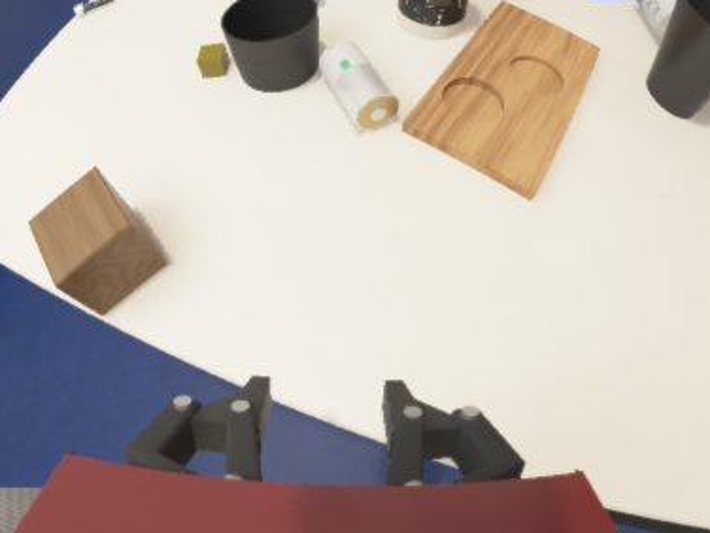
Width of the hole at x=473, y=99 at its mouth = 45 millimeters
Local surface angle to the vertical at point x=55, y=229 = 90°
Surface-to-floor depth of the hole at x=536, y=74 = 5 millimeters
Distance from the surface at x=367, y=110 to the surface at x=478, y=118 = 82 millimeters
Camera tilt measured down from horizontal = 67°
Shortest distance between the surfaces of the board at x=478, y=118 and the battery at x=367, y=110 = 7 millimeters
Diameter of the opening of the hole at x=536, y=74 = 45 millimeters
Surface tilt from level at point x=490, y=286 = 0°
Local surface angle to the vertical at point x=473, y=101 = 90°
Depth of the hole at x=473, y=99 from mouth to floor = 8 millimeters
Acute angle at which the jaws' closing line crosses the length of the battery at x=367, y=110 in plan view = 65°
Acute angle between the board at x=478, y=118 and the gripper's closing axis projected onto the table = 57°
